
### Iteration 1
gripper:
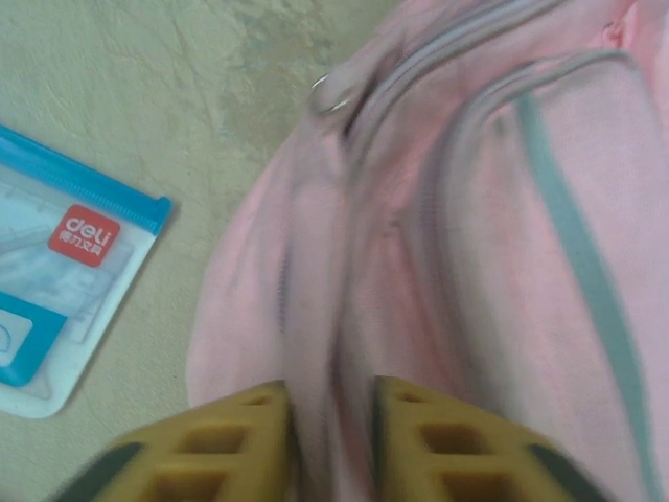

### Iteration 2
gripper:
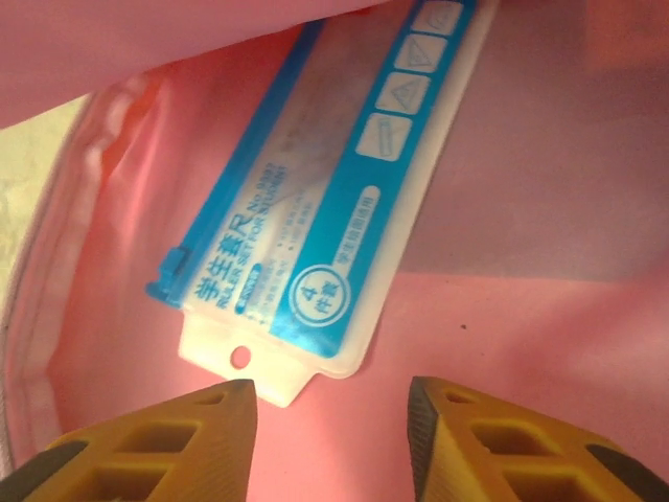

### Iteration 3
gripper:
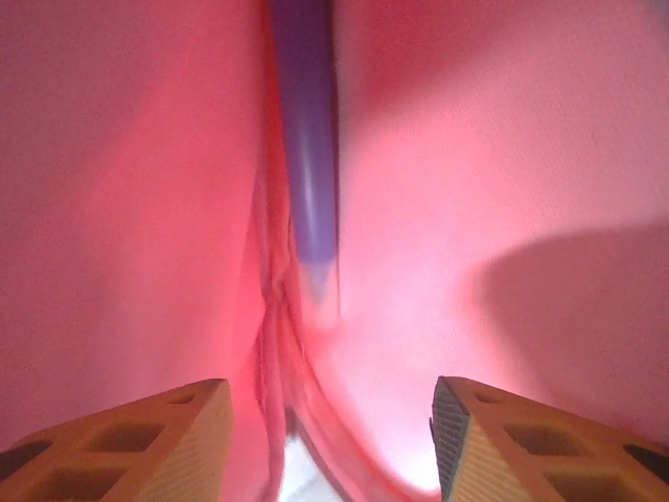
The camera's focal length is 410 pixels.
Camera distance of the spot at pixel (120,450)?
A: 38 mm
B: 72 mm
B: 72 mm
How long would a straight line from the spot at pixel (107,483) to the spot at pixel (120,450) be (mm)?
14 mm.
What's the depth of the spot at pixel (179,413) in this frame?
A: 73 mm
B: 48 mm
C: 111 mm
A: 73 mm
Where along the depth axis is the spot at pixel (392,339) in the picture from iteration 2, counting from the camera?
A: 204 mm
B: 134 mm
B: 134 mm
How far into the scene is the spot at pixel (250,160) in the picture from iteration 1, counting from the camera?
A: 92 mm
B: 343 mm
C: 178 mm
C: 178 mm
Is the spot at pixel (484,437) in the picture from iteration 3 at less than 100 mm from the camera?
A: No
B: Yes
B: Yes
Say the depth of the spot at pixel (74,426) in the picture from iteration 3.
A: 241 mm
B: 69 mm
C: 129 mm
B: 69 mm
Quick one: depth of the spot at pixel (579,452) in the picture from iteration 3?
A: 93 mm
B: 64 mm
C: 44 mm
B: 64 mm
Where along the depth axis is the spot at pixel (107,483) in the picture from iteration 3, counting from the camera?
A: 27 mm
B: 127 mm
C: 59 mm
C: 59 mm
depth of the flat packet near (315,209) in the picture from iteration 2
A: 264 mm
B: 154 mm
B: 154 mm
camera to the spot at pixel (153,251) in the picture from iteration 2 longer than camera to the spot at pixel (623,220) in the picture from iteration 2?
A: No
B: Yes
B: Yes
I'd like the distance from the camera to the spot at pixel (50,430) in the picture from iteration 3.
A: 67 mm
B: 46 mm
A: 67 mm
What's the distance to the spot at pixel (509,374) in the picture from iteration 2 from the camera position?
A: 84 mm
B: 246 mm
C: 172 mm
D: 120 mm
D: 120 mm
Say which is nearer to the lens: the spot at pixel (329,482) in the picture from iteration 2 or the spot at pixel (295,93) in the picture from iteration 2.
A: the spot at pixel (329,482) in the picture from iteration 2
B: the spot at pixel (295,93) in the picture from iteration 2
A: the spot at pixel (329,482) in the picture from iteration 2
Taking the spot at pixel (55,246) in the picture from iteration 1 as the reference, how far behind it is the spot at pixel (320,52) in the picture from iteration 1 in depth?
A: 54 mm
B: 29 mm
A: 54 mm
